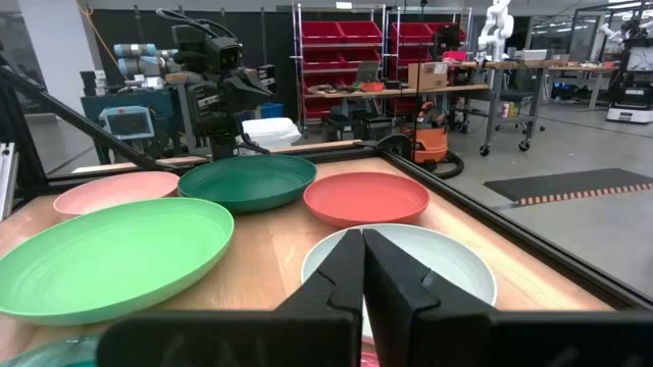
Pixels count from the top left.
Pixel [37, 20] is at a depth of 3.7 metres.
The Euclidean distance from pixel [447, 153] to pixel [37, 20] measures 4.8 metres.
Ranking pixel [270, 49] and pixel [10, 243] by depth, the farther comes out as pixel [270, 49].
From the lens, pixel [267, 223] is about 0.5 metres away.
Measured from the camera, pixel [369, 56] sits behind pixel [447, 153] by 0.9 metres.
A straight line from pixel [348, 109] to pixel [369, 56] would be 1.3 metres long.
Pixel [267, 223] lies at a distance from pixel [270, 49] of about 3.9 metres.
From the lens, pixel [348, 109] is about 3.4 metres away.
